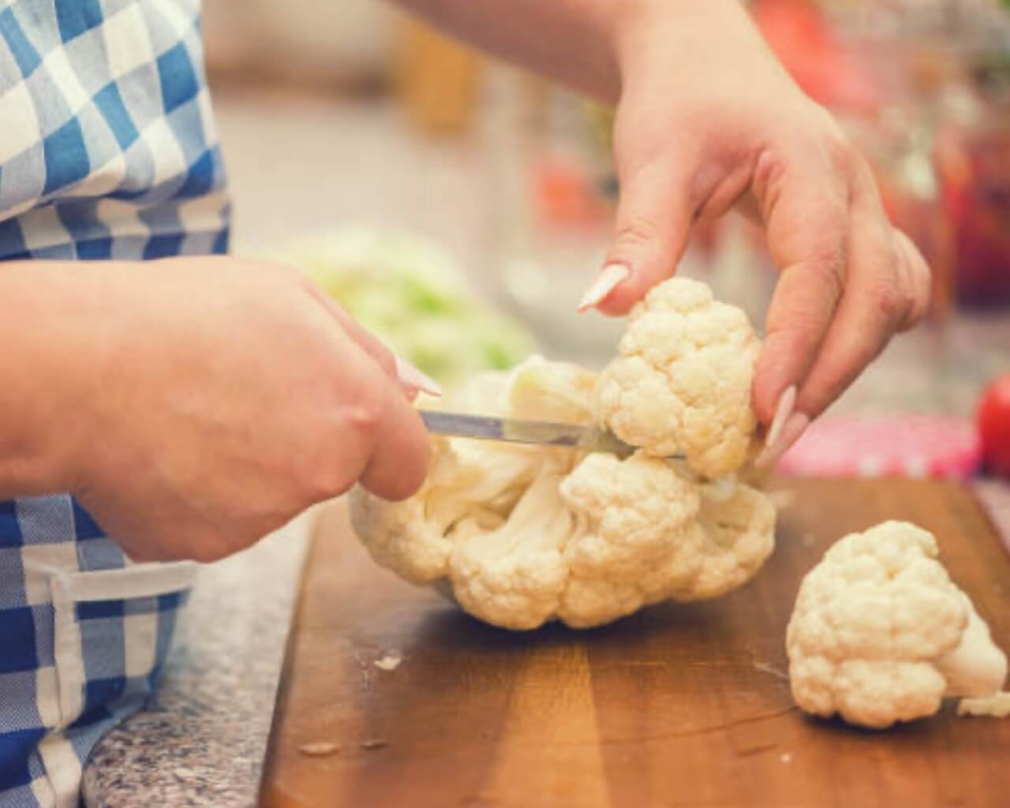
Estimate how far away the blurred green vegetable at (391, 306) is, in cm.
150.5
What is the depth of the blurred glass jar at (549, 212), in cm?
176.8
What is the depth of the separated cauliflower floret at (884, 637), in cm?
79.6
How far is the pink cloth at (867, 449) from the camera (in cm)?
124.5
